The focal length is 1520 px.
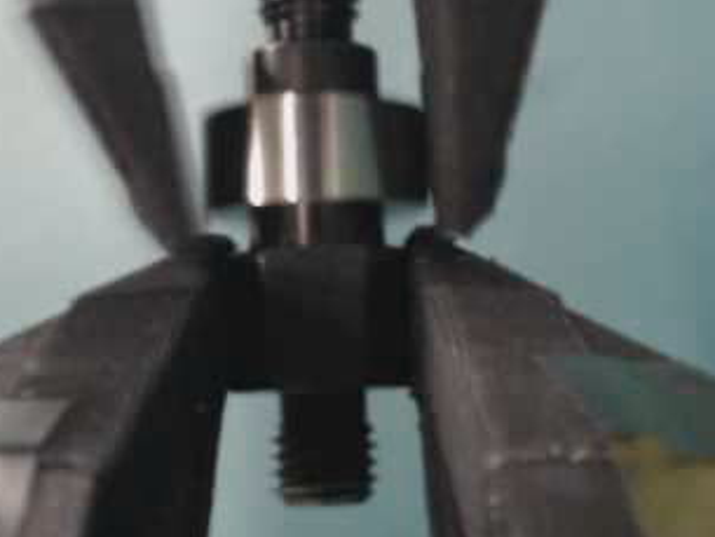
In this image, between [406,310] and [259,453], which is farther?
[259,453]

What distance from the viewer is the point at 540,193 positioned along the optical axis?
287mm

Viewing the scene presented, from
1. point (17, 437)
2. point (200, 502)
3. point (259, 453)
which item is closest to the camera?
point (17, 437)

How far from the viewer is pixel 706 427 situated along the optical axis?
98 millimetres

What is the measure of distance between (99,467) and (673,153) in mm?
210

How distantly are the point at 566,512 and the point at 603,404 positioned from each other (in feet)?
0.050

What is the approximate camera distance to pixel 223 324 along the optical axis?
14.0 cm

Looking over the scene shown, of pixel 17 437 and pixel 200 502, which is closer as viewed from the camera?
pixel 17 437

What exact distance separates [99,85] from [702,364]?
15.3 cm

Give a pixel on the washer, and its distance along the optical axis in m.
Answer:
[308, 146], 0.150 m

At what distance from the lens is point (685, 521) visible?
85 mm

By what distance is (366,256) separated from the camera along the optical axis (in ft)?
0.485

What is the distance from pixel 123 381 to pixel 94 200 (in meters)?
0.201

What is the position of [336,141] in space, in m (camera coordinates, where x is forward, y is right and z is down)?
(0.150, -0.002, -0.012)

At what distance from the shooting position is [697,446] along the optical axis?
0.313 feet

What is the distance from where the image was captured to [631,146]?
0.289 meters

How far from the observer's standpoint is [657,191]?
0.284 metres

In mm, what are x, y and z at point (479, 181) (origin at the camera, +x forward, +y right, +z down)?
(147, 12, -8)
